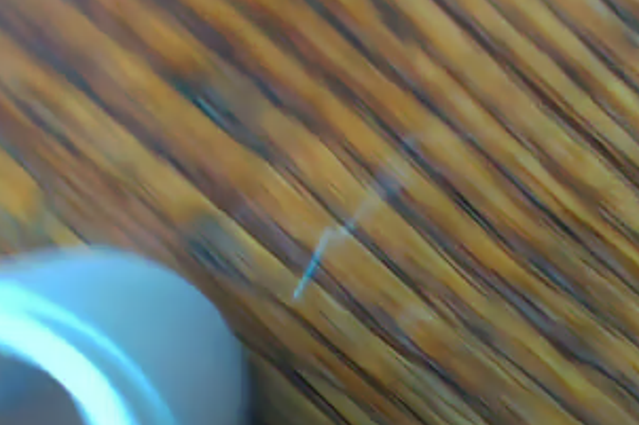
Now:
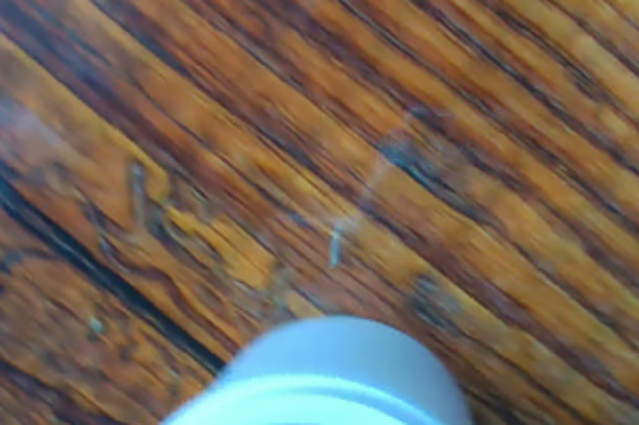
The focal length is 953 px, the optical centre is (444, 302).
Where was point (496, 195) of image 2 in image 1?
[291, 134]
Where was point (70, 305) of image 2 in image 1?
out of view
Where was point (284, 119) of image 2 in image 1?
[58, 32]
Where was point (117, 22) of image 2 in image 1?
out of view
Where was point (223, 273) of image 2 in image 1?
out of view
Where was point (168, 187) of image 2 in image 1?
out of view
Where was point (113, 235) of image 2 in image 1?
out of view
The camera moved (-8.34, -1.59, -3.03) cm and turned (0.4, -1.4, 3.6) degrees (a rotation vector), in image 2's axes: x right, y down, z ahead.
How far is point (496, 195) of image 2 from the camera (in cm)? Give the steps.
In image 1: (291, 134)
Lens distortion: small
Without the rotation = (291, 134) rotated by (-0.4, 1.4, -3.6) degrees = (305, 151)
Parallax in x = 305 - 496 = -191 px
Pixels from centre = 305 - 444 = -139 px
Depth = (focal length · move right - pixels from centre · move ahead) / parallax = (953 · (-8.34) - (-139) · (-3.03)) / (-191) = (-7948.02 - 421.17) / (-191) = -8369.19 / (-191) = 43.8 cm
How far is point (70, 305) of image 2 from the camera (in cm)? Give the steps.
In image 1: out of view, so can't triangulate
Depth by eye ≈ 44.2 cm
